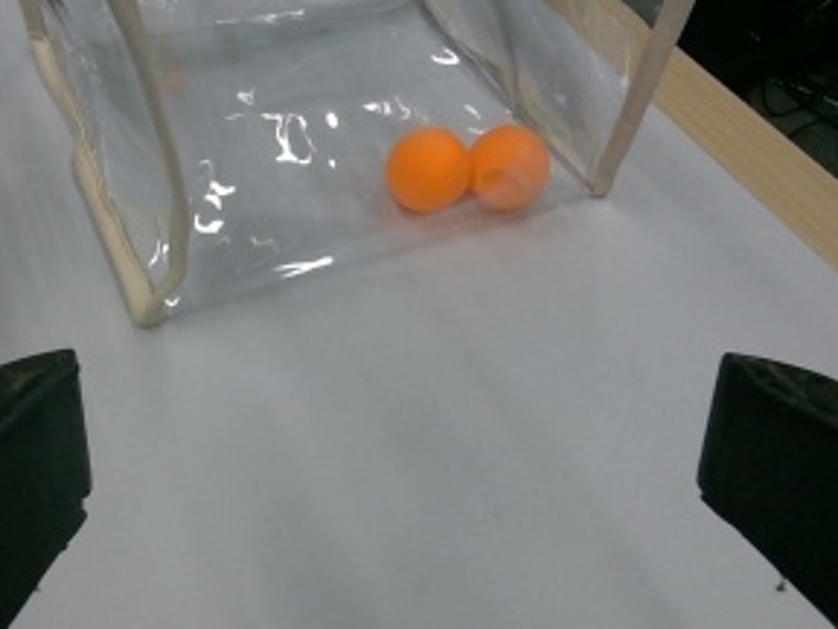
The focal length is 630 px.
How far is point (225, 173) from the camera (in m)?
0.316
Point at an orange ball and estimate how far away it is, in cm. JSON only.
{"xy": [429, 158], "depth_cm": 28.9}
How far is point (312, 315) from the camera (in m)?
0.275
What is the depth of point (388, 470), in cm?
24.0
